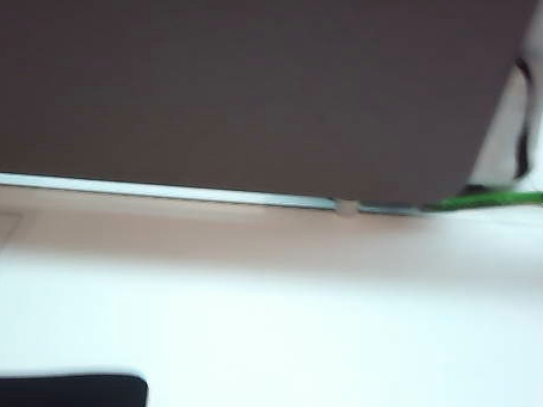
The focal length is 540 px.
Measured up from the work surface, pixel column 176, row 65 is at 15 cm.
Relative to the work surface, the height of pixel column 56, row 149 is 6 cm.
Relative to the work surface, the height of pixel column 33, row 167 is 3 cm.
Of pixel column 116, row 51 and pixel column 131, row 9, pixel column 131, row 9 is higher.
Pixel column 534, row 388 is 0 cm above the work surface.
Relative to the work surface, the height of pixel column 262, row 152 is 7 cm.
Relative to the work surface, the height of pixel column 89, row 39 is 17 cm.
